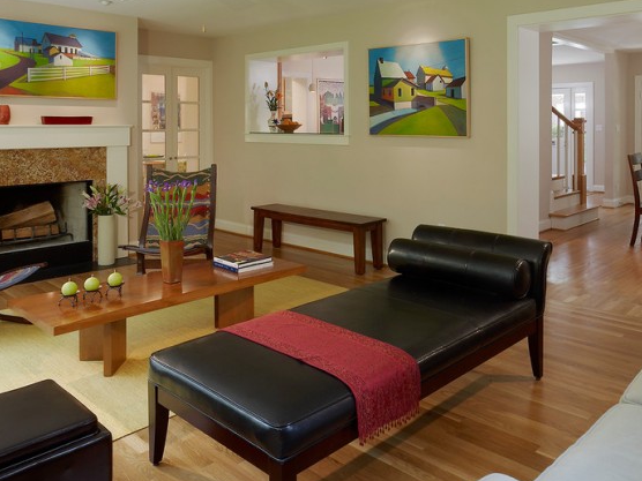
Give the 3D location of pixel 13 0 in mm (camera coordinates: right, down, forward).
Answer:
(-2680, -2092, 5433)

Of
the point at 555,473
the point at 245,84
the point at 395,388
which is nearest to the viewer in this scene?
the point at 555,473

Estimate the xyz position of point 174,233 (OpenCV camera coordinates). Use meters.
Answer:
(-0.85, -0.04, 3.67)

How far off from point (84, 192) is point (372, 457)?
181 inches

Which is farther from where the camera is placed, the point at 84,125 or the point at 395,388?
the point at 84,125

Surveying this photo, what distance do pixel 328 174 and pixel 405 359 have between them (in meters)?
4.34

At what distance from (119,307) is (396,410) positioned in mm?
1649

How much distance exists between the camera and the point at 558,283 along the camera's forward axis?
5380mm

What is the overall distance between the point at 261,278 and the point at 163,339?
718 millimetres

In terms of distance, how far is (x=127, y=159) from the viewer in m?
6.33

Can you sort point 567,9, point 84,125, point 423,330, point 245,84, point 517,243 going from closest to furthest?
point 423,330 → point 517,243 → point 567,9 → point 84,125 → point 245,84

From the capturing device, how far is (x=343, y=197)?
6.41 metres

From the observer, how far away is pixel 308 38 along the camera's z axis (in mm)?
6485

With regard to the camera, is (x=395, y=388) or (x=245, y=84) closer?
(x=395, y=388)

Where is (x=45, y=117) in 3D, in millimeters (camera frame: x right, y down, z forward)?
(-2498, -1120, 5677)

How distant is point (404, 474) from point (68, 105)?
4.90m

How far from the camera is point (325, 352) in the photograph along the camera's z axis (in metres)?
2.33

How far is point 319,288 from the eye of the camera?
5167 mm

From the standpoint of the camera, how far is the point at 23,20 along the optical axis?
5.52m

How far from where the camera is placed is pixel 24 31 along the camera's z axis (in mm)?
5512

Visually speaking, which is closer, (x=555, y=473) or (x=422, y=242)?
(x=555, y=473)

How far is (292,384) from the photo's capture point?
2.08 m

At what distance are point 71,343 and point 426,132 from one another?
339 centimetres
